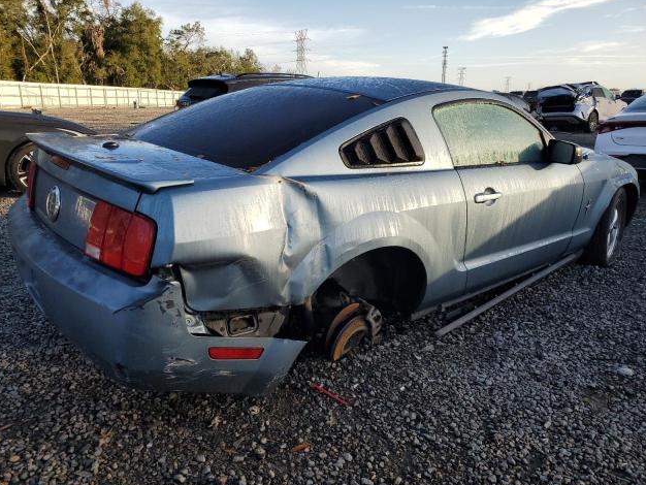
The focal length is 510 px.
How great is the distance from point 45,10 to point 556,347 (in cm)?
5601

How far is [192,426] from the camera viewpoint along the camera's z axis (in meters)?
2.16

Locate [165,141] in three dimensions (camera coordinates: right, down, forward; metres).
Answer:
(-0.78, -0.50, 2.52)

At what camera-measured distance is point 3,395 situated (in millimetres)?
2293

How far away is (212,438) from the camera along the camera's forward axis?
6.91 ft

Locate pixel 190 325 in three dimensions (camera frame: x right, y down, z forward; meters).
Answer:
(-0.48, 0.30, 1.86)

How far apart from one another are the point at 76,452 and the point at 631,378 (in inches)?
107

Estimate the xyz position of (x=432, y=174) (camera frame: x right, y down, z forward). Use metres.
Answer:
(0.58, -0.35, 2.65)

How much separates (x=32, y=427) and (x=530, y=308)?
3.03 metres

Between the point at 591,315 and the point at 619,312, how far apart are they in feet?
0.79

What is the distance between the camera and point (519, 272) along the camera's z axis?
3.48 meters

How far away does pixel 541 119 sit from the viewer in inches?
657

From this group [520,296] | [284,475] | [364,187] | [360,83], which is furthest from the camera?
[520,296]

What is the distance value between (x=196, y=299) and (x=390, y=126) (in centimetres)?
131

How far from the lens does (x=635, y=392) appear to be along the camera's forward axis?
2.57 metres

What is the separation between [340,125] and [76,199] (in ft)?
3.90

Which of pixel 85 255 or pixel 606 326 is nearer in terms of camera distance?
pixel 85 255

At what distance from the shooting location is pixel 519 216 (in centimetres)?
316

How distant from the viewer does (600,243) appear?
14.0ft

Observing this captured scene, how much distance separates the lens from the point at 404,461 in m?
2.03

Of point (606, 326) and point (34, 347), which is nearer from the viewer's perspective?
point (34, 347)

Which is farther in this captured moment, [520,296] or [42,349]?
[520,296]

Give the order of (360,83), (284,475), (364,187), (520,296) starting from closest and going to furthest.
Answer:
1. (284,475)
2. (364,187)
3. (360,83)
4. (520,296)
